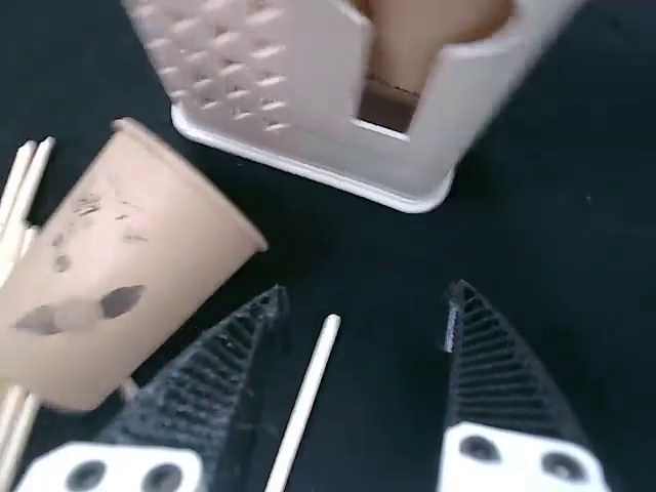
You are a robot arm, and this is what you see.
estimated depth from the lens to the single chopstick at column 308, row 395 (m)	0.196
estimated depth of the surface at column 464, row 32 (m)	0.129
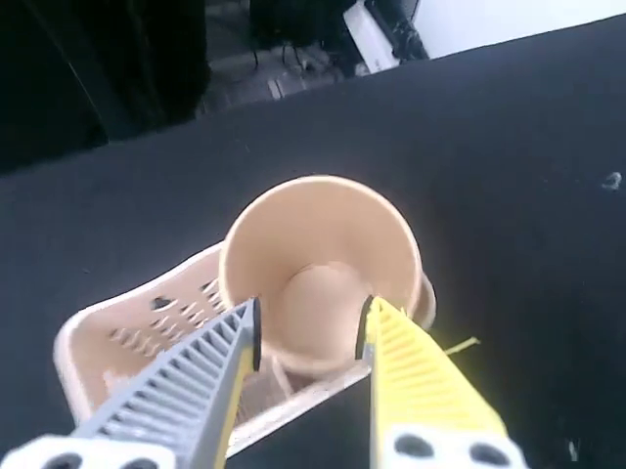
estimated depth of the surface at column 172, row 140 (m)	0.398
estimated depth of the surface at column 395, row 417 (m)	0.082
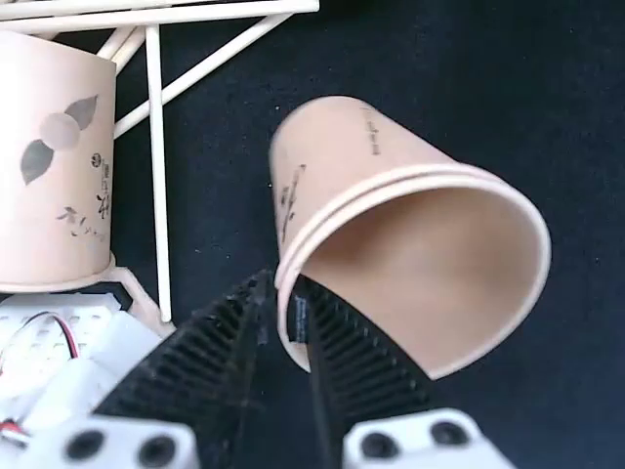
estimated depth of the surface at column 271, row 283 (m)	0.130
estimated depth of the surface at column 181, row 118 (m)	0.211
